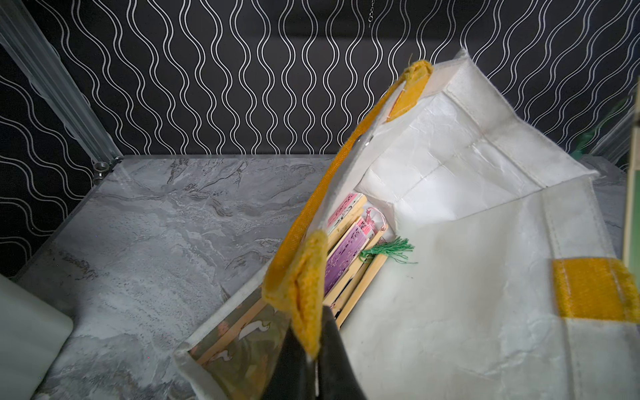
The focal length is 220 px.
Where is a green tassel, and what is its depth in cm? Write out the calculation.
Position in the image: (394, 249)
Edge pixels: (364, 250), (412, 250)
Apparent span = 412 - 364 = 48 px
Real span ≈ 6.5 cm
Depth = focal length · real span / apparent span = 220 · 6.5 / 48 = 29.8 cm
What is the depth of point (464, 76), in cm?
19.5
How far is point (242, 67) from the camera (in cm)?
41.4
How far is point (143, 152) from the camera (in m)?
0.510
